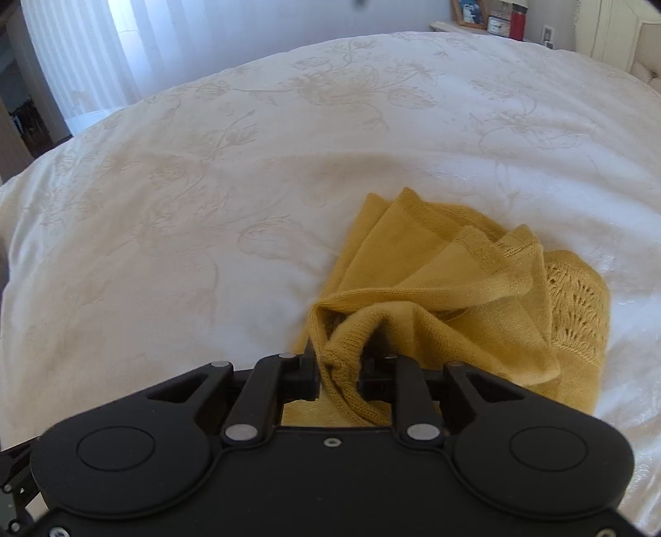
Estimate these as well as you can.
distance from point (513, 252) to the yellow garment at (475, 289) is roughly seventy-four millimetres
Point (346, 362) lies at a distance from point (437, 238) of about one hundred thirty-eight millimetres.
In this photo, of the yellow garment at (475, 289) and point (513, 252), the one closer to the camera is the yellow garment at (475, 289).
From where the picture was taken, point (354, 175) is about two hundred sixty-three millimetres away.
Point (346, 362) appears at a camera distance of one hundred nine millimetres.
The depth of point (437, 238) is two hundred thirteen millimetres.
